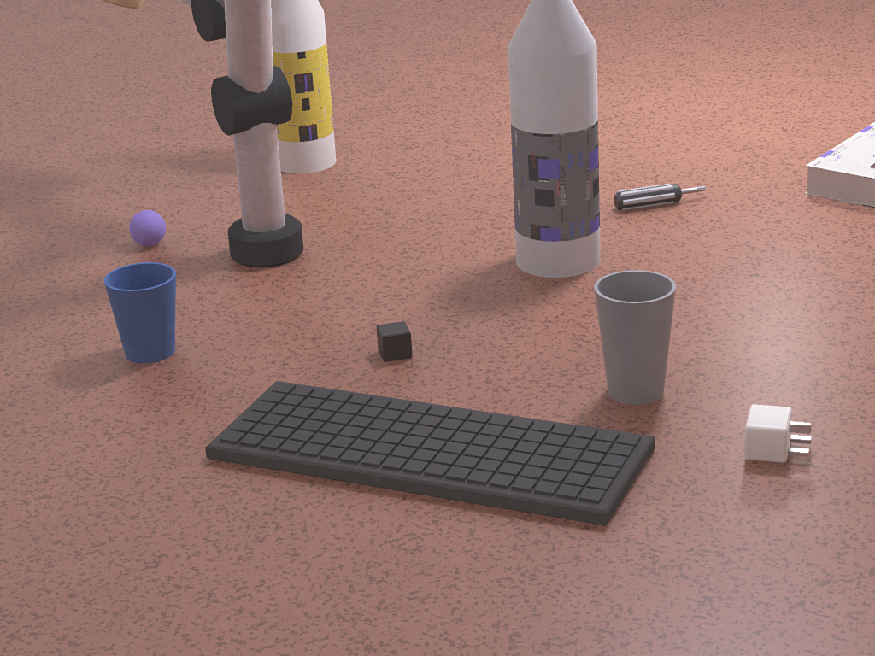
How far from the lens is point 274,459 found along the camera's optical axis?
4.984ft

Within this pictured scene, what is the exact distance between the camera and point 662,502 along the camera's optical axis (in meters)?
1.44

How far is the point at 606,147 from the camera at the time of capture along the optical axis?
2.21m

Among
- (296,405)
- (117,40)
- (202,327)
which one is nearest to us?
(296,405)

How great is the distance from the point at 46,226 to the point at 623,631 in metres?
1.03

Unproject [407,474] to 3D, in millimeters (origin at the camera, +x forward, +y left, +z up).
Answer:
(1479, 25, -119)

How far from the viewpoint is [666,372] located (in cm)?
160.8

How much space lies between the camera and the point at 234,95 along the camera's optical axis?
1848 millimetres

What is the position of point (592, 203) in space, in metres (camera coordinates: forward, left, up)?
(1.845, -0.158, 0.126)

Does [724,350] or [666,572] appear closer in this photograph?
[666,572]

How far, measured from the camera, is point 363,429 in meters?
1.55

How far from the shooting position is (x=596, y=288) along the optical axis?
1.58 m

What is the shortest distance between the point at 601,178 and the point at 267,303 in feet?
1.58

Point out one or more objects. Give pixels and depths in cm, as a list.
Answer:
- cup [143, 309]: 169.7 cm
- ball [147, 228]: 197.4 cm

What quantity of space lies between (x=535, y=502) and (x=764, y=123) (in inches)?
38.35

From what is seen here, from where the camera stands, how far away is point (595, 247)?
1.87 metres

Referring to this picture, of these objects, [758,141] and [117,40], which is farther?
[117,40]

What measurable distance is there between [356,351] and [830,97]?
902 mm
